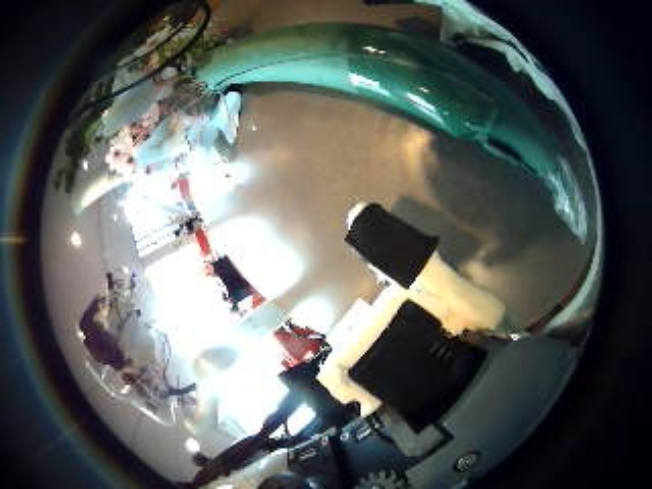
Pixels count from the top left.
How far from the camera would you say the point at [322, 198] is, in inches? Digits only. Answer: 4.4
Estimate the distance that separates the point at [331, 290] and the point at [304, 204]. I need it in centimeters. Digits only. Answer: 9.3
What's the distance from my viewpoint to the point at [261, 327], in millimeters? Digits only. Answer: 384
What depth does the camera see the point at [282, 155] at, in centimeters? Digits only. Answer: 11.9
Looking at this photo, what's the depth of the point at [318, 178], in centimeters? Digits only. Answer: 10.7
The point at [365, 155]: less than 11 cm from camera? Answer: Yes.
